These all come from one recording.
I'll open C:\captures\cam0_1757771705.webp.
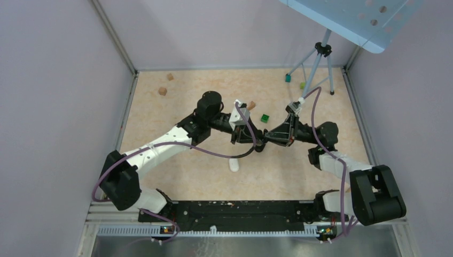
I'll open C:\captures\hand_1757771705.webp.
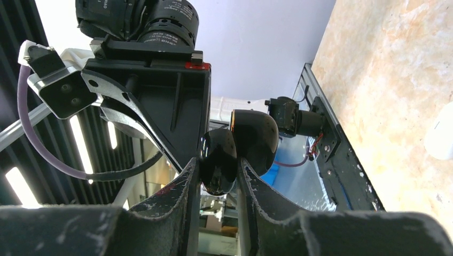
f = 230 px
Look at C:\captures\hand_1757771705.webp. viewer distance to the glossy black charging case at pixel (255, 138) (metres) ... 0.14
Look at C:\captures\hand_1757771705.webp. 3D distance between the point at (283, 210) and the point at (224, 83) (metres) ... 0.82
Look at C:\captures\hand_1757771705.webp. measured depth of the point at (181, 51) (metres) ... 0.19
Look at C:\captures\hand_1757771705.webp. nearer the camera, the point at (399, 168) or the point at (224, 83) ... point at (399, 168)
